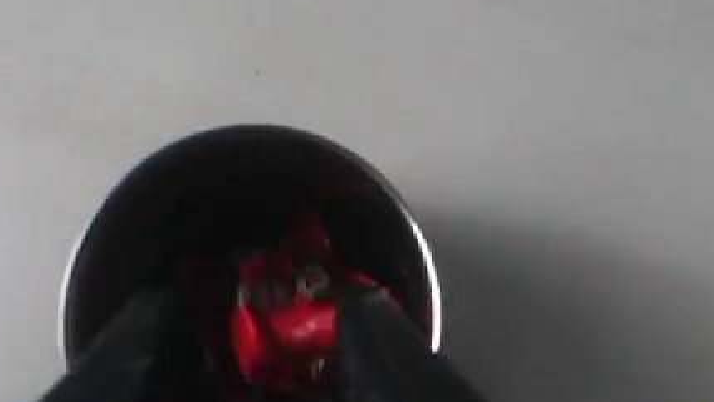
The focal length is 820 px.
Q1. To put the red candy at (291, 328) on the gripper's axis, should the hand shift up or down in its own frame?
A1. It's down in the gripper's frame.

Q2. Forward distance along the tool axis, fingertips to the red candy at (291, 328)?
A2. 3.7 cm more.

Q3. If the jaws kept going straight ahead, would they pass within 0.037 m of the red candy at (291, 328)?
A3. yes

